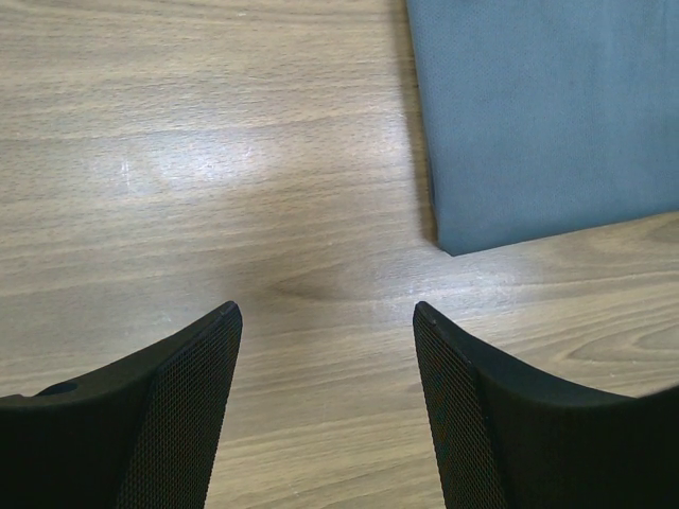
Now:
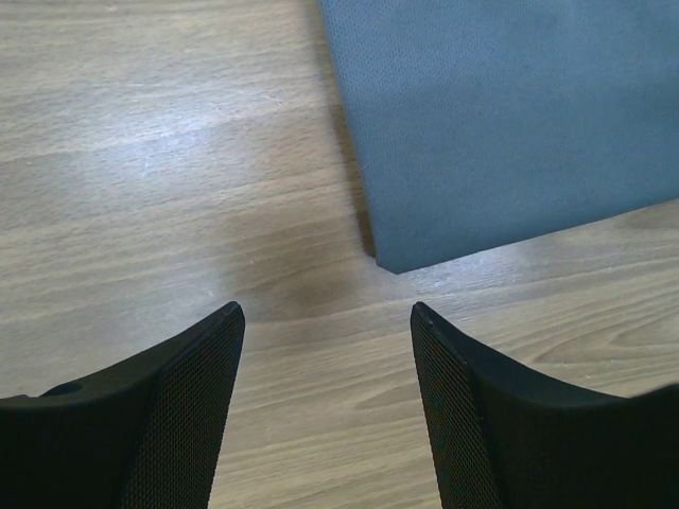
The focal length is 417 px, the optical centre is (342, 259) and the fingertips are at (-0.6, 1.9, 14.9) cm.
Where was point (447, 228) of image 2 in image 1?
[500, 216]
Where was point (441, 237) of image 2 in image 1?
[495, 223]
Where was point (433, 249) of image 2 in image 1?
[487, 234]
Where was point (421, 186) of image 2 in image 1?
[482, 176]
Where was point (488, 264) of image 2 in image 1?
[532, 262]
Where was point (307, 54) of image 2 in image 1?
[396, 67]
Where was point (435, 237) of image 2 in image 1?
[490, 222]
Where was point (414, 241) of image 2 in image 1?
[472, 225]
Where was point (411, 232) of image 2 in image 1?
[470, 217]
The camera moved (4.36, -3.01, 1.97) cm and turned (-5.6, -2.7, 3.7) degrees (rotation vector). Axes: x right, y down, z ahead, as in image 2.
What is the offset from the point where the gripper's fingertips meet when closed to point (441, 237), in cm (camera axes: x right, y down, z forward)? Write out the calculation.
Match in image 1: (495, 223)
Lens distortion: small
Corrected for the turn = (495, 223) rotated by (5.6, 2.7, -3.7) degrees = (516, 170)
Parallax in x = 516 - 441 = 75 px
Pixels from centre = 516 - 342 = 174 px
Depth = (focal length × move right - pixels from centre × move ahead) / parallax = (417 × 4.36 - 174 × 1.97) / 75 = (1818.12 - 342.78) / 75 = 1475.34 / 75 = 19.7 cm
Right of the camera = (x - centre x) × depth / focal length = (441 - 342) × 19.7 / 417 = 4.7 cm
Down from the camera = (y - centre y) × depth / focal length = (237 - 259) × 19.7 / 417 = -1.0 cm
From the fingertips = (right, down, depth) - fingertips = (4.7, -1.0, 19.7) - (-0.6, 1.9, 14.9) = (5.3, -2.9, 4.8) cm
Between the fingers? no
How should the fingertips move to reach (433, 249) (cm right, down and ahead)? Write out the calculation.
Match in image 1: (487, 234)
Lens distortion: small
Corrected for the turn = (487, 234) rotated by (5.6, 2.7, -3.7) degrees = (508, 182)
Parallax in x = 508 - 433 = 75 px
Pixels from centre = 508 - 342 = 166 px
Depth = (focal length × move right - pixels from centre × move ahead) / parallax = (417 × 4.36 - 166 × 1.97) / 75 = (1818.12 - 327.02) / 75 = 1491.1 / 75 = 19.9 cm
Right of the camera = (x - centre x) × depth / focal length = (433 - 342) × 19.9 / 417 = 4.3 cm
Down from the camera = (y - centre y) × depth / focal length = (249 - 259) × 19.9 / 417 = -0.5 cm
From the fingertips = (right, down, depth) - fingertips = (4.3, -0.5, 19.9) - (-0.6, 1.9, 14.9) = (4.9, -2.4, 5.0) cm
Between the fingers? no
